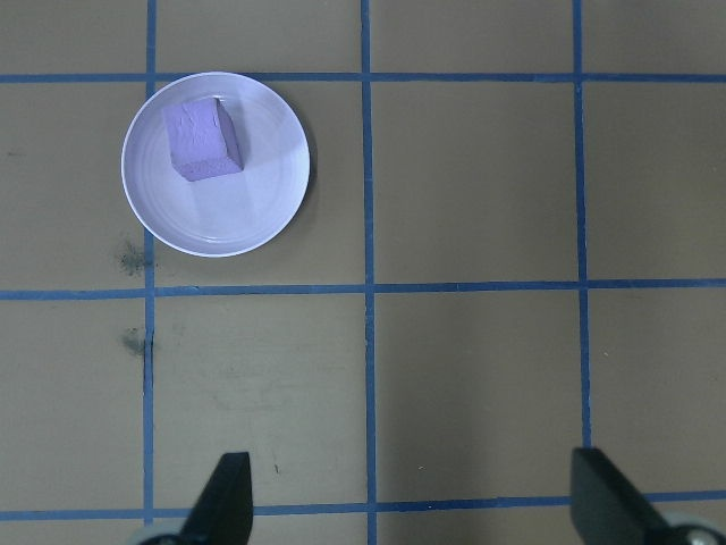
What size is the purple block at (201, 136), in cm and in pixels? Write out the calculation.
Real span ≈ 7.6 cm
Edge pixels: (194, 101), (209, 176)
Span in the image = sqrt((209 - 194)^2 + (176 - 101)^2) = 76 px
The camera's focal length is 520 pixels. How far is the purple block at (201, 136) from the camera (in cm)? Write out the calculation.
Distance = focal length * real span / span in the image = 520 * 7.6 / 76 = 52.0 cm
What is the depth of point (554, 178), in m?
0.60
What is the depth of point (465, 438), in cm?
57.9
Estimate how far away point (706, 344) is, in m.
0.59
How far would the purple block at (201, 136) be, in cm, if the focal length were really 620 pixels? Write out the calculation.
Distance = focal length * real span / span in the image = 620 * 7.6 / 76 = 62.0 cm
